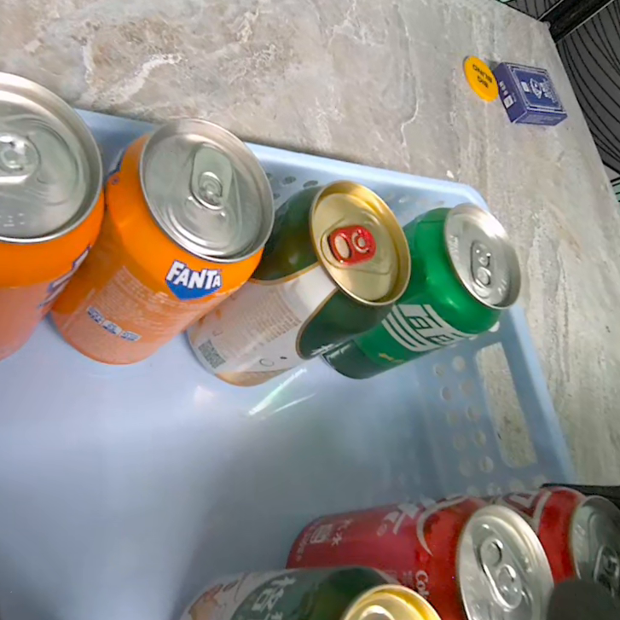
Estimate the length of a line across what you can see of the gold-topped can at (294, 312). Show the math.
Real span ≈ 11.5 cm
Endpoints: (240, 385), (380, 199)
Span in pixels = √((380 - 240)² + (385 - 199)²) = 233 px
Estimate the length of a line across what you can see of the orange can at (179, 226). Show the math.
Real span ≈ 11.1 cm
Endpoints: (122, 363), (221, 128)
Span in pixels = √((221 - 122)² + (363 - 128)²) = 255 px
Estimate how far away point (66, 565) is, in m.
0.24
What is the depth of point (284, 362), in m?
0.28
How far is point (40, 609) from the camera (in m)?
0.23
